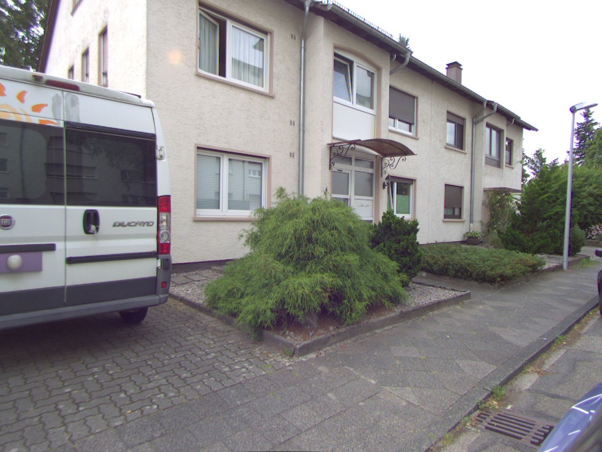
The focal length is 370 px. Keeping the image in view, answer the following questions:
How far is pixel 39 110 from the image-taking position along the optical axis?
10.3 feet

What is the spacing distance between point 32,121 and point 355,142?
7602mm

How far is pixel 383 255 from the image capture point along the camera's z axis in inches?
207

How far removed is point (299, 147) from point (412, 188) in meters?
5.74

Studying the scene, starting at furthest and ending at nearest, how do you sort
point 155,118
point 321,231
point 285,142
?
point 285,142, point 321,231, point 155,118

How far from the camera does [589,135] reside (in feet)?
133

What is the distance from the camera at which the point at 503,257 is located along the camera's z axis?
824cm

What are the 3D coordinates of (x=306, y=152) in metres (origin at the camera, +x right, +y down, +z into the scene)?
(0.12, -1.72, 9.11)

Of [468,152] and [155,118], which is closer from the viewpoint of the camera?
[155,118]

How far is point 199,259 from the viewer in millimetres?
7356

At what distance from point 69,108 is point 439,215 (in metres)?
13.3

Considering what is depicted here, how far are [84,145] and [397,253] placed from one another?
477cm

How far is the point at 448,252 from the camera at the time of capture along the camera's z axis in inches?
335

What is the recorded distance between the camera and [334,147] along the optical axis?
9.25 m

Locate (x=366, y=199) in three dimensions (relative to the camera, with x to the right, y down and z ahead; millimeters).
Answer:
(1781, -694, 10273)

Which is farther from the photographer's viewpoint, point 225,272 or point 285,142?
point 285,142

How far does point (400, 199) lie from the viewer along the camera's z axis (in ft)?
42.1

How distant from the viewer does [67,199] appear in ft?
10.6

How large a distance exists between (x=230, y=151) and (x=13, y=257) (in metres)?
5.27

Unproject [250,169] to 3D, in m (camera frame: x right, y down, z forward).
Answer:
(-1.16, -1.24, 8.47)

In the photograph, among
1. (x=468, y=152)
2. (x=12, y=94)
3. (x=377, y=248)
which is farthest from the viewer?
(x=468, y=152)

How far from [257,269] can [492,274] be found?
542cm

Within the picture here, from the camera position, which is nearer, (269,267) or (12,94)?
(12,94)
